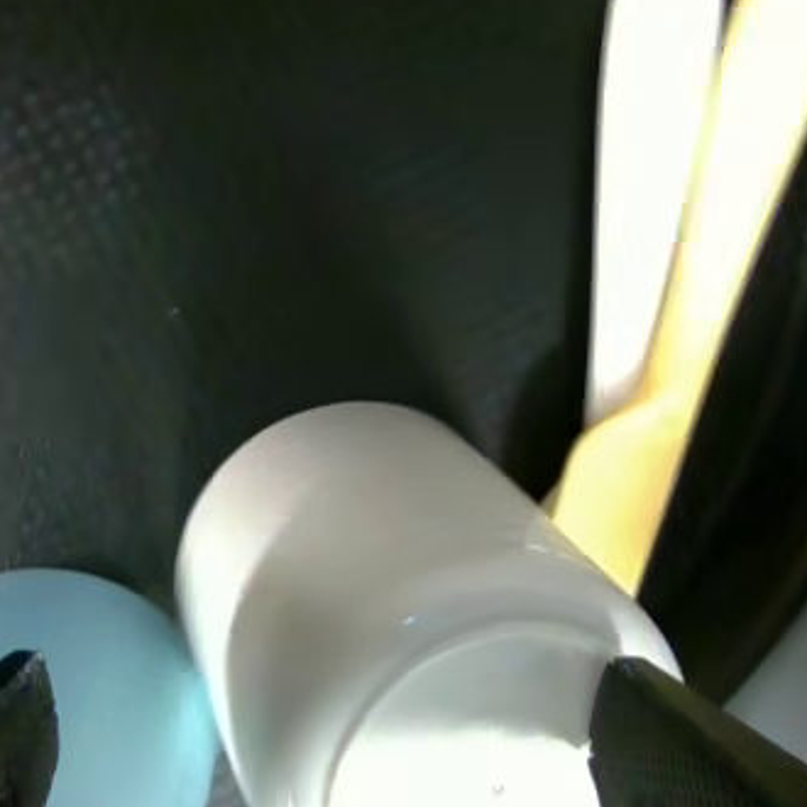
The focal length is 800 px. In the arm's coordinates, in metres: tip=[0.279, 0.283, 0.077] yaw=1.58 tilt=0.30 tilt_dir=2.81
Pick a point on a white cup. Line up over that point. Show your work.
White cup: pixel (402, 629)
Spot straight below the gripper: (321, 696)
Offset right in the image ≈ 0.009 m
Offset up in the image ≈ 0.009 m
Image right, in the arm's axes = (cos(yaw), sin(yaw)) = (cos(1.58), sin(1.58)) = (-0.009, 1.000)
Image up, in the arm's axes = (-sin(yaw), cos(yaw)) = (-1.000, -0.009)
Move = offset right × image right + offset up × image up = 0.009 × (-0.009, 1.000) + 0.009 × (-1.000, -0.009) = (-0.009, 0.009) m
New position = tip + move = (0.279, 0.283) + (-0.009, 0.009) = (0.270, 0.292) m
Distance to move = √((-0.009)² + 0.009²) = 0.013 m
Lined up already (within 0.02 m)? 0.013 < 0.02, so yes
